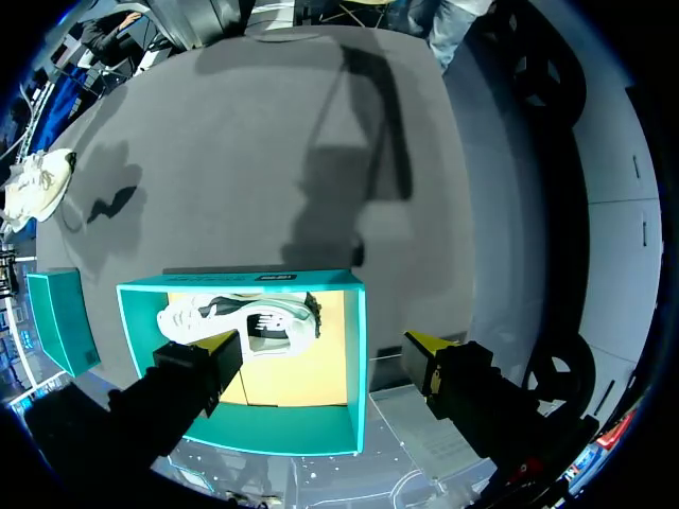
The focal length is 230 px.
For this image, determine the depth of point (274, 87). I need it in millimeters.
357mm

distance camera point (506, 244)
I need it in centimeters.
98.0cm

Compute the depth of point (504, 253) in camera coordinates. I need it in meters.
0.980m

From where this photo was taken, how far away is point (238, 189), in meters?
0.366m

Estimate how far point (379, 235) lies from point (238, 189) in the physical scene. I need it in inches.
10.4in

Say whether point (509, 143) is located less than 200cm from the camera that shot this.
Yes

